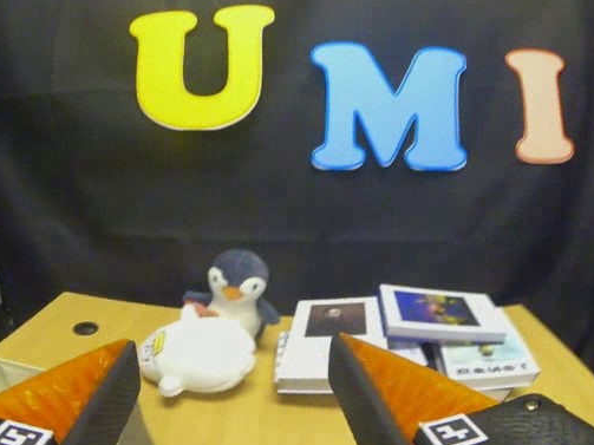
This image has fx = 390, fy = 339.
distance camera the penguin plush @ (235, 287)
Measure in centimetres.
62.9cm

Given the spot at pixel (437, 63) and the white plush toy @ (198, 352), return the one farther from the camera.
The spot at pixel (437, 63)

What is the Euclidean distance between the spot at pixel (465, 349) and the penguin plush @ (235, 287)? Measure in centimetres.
40.4cm

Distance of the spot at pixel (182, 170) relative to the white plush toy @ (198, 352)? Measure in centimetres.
47.1cm

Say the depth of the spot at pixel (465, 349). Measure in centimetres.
56.1cm

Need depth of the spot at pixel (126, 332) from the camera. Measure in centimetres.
68.2cm

